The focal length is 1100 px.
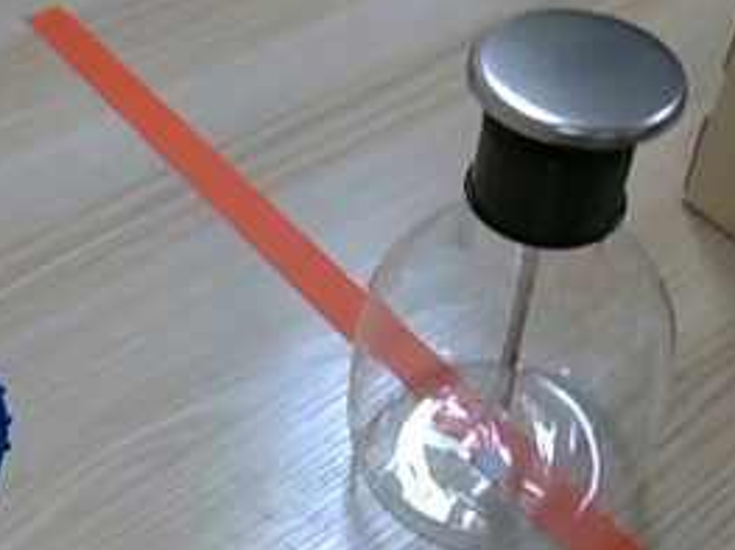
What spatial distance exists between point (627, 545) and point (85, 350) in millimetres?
197

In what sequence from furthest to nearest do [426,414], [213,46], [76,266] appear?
[213,46]
[76,266]
[426,414]

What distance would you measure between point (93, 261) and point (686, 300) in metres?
0.22

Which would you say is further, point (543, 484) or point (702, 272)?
point (702, 272)

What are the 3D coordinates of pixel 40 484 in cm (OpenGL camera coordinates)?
(-10.6, -6.8, -35.1)

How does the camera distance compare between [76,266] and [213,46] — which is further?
[213,46]

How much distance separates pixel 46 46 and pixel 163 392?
214 mm

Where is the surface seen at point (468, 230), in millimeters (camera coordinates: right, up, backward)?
(26, 11, -286)

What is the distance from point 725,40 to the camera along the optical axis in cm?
52.0

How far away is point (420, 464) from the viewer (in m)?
0.32

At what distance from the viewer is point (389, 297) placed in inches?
12.01

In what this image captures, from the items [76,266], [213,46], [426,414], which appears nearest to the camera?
[426,414]

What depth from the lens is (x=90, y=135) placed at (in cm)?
46.9

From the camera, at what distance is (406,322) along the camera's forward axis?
298 millimetres

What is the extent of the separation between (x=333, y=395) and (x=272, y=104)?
0.16 meters

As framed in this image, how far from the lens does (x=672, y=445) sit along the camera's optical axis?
0.36 m

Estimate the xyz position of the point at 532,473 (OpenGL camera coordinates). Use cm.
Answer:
(4.7, -5.7, -31.0)

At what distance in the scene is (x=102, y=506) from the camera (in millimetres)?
346

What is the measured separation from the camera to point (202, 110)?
48.1cm

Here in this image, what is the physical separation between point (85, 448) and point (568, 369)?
16.7 centimetres

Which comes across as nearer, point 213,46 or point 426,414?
point 426,414

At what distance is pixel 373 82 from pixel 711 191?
0.15 metres

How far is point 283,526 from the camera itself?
1.120ft
